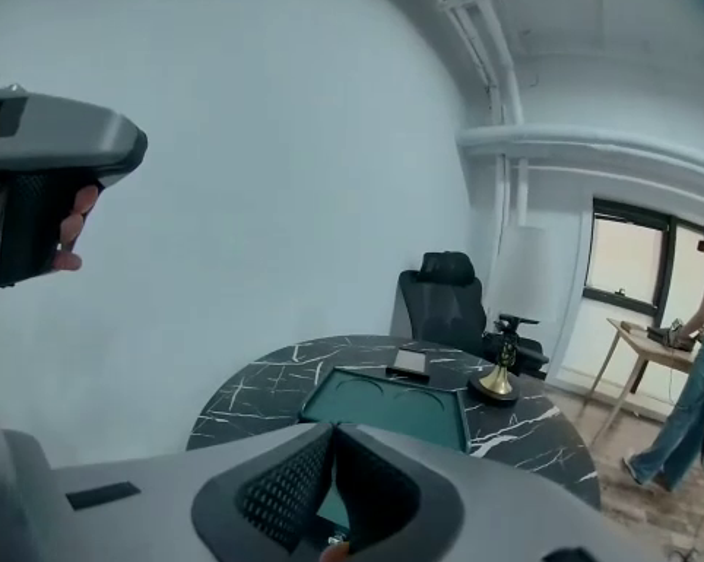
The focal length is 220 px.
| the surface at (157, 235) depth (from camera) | 43.1 cm |
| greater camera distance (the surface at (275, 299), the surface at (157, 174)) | the surface at (275, 299) |
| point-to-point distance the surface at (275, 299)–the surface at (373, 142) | 83.2 cm |
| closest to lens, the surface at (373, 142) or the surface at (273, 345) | the surface at (273, 345) |
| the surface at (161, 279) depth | 44.7 cm |
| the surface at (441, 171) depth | 153.3 cm |
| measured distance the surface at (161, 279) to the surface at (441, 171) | 177.9 cm |
